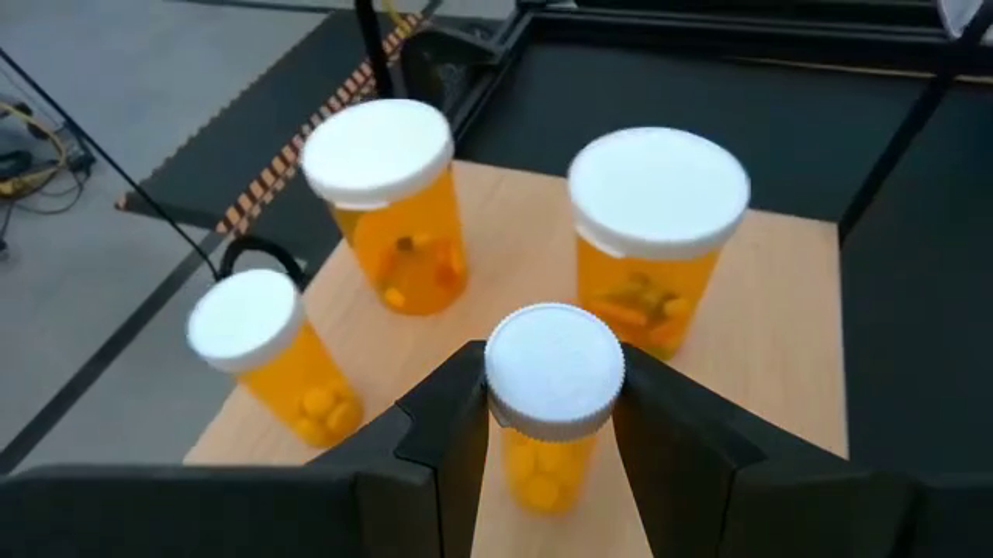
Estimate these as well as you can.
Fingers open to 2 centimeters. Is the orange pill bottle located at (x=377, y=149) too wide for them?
yes
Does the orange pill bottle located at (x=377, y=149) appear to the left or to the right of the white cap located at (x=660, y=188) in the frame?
left
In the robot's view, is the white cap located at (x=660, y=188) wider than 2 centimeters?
yes
